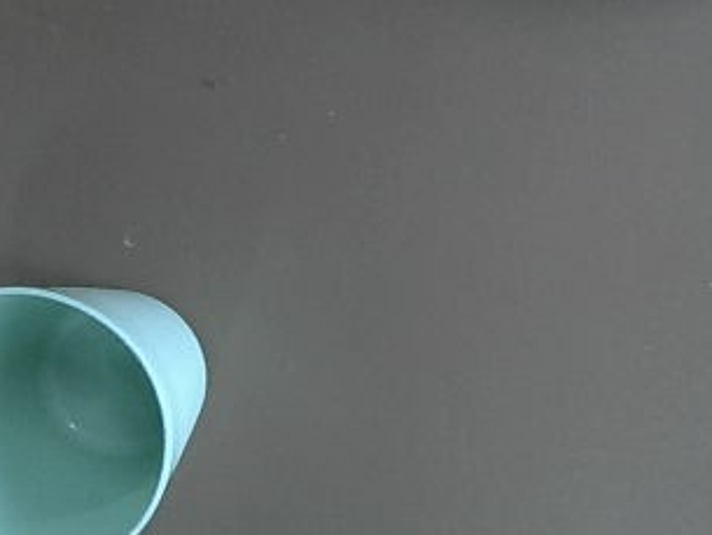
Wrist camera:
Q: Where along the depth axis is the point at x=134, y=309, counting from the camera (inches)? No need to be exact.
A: about 13 in
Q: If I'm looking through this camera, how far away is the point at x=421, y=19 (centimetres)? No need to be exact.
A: about 35 cm
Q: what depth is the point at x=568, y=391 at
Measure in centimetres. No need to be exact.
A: about 36 cm
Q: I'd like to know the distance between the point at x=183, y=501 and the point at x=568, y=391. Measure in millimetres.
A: about 135 mm
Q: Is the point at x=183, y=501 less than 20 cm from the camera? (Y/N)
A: N
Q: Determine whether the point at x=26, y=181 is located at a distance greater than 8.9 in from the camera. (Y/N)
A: Y
